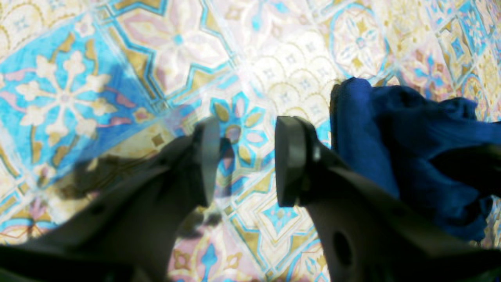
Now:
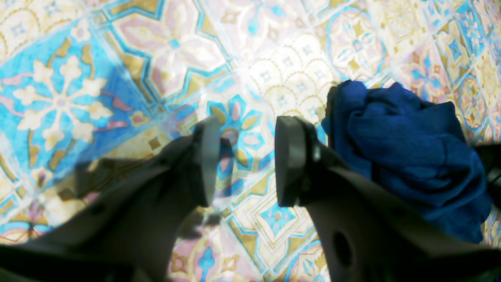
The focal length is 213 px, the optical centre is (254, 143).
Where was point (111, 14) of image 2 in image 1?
[115, 9]
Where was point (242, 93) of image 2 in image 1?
[245, 89]
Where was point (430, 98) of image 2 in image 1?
[433, 97]
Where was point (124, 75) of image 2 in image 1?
[128, 71]
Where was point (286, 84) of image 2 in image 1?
[289, 81]
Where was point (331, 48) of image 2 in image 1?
[335, 46]
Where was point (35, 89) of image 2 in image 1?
[38, 84]
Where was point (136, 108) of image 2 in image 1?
[140, 105]
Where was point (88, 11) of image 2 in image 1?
[92, 6]
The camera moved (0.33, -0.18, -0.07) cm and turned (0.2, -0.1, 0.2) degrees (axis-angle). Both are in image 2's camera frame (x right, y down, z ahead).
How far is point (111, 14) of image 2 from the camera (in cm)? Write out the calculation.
Same point in image 1: (115, 9)
Lens distortion: small
With the camera's turn undone = (115, 9) rotated by (-0.2, 0.1, -0.2) degrees = (115, 11)
Shift in x = 115 - 111 = 4 px, too small to triangulate
Estimated depth ≈ 15.8 cm
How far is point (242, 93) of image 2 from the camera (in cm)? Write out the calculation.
Same point in image 1: (245, 89)
Lens distortion: small
With the camera's turn undone = (245, 89) rotated by (-0.2, 0.1, -0.2) degrees = (245, 90)
Shift in x = 245 - 242 = 3 px, too small to triangulate
Estimated depth ≈ 19.3 cm
